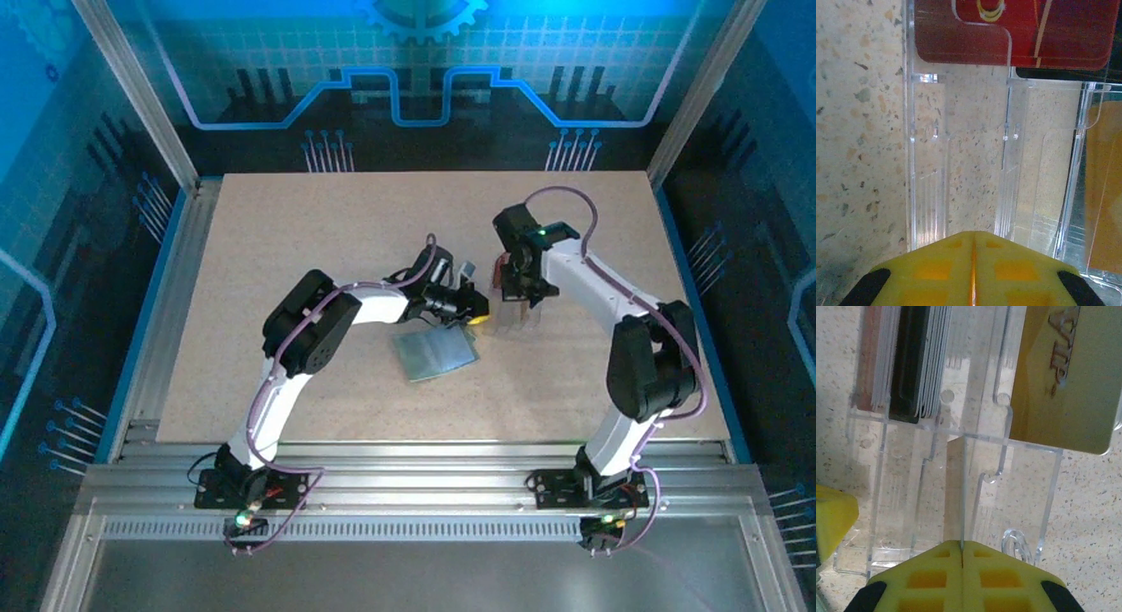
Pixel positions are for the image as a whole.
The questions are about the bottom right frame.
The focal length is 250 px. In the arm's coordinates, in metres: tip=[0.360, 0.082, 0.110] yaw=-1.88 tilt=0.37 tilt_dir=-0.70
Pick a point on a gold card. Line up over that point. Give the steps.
Gold card: pixel (1073, 370)
Spot straight below the gripper: (943, 492)
Gap right in the picture ≈ 0.037 m
Gap up in the picture ≈ 0.066 m
Picture right, in the arm's axes = (cos(yaw), sin(yaw)) = (cos(-1.88), sin(-1.88)) = (-0.304, -0.953)
Picture up, in the arm's axes = (-sin(yaw), cos(yaw)) = (0.953, -0.304)
Move = gap right × picture right + gap up × picture up = 0.037 × (-0.304, -0.953) + 0.066 × (0.953, -0.304) = (0.052, -0.055) m
Goal = tip + move = (0.360, 0.082) + (0.052, -0.055) = (0.412, 0.027) m
Length of the move = √(0.052² + (-0.055)²) = 0.076 m
Already lined up (within 0.02 m)? 0.076 ≥ 0.02, so no
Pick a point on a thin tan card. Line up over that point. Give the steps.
Thin tan card: pixel (956, 490)
Spot straight below the gripper: (943, 492)
Gap right in the picture ≈ -0.002 m
Gap up in the picture ≈ 0.022 m
Picture right, in the arm's axes = (cos(yaw), sin(yaw)) = (cos(-1.88), sin(-1.88)) = (-0.304, -0.953)
Picture up, in the arm's axes = (-sin(yaw), cos(yaw)) = (0.953, -0.304)
Move = gap right × picture right + gap up × picture up = -0.002 × (-0.304, -0.953) + 0.022 × (0.953, -0.304) = (0.022, -0.005) m
Goal = tip + move = (0.360, 0.082) + (0.022, -0.005) = (0.382, 0.077) m
Length of the move = √(0.022² + (-0.005)²) = 0.023 m
Already lined up (within 0.02 m)? 0.023 ≥ 0.02, so no
